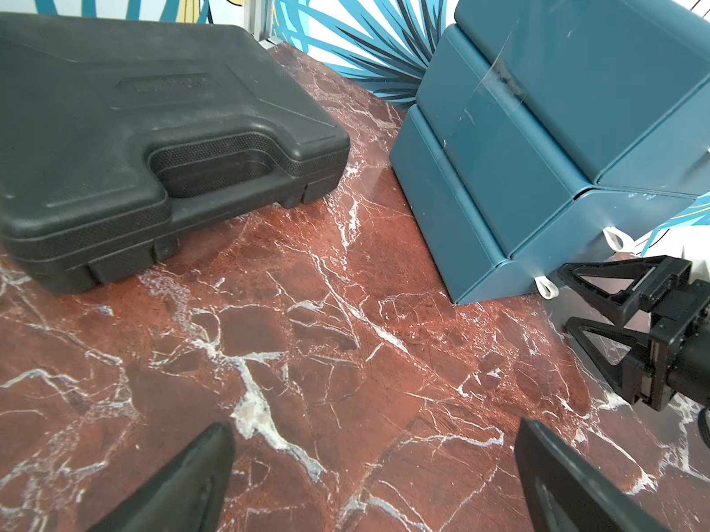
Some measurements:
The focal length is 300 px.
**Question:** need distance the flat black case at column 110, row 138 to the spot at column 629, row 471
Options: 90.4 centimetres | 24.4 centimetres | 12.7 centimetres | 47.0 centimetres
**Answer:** 47.0 centimetres

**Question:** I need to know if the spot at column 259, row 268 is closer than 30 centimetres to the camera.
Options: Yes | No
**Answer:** Yes

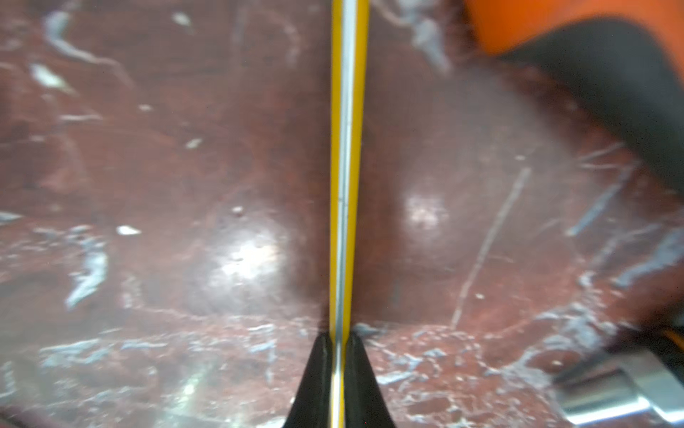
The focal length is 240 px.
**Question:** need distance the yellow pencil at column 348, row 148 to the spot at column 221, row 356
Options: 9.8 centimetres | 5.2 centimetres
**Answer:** 9.8 centimetres

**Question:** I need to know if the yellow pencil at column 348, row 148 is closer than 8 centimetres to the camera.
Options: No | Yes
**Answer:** Yes

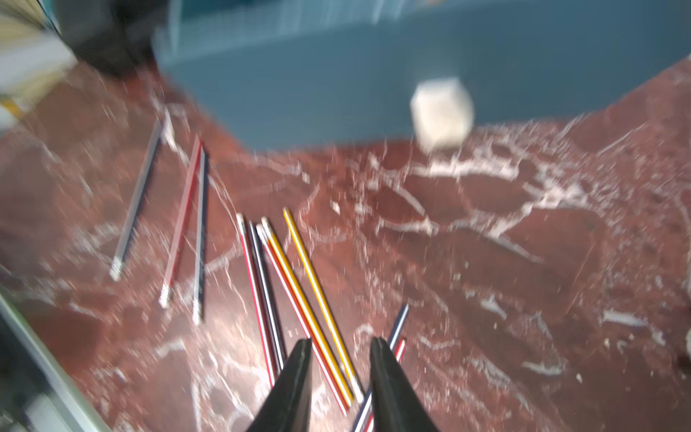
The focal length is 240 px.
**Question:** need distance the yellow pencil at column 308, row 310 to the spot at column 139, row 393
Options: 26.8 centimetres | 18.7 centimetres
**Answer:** 18.7 centimetres

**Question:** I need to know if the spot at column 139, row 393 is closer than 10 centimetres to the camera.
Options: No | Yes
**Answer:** No

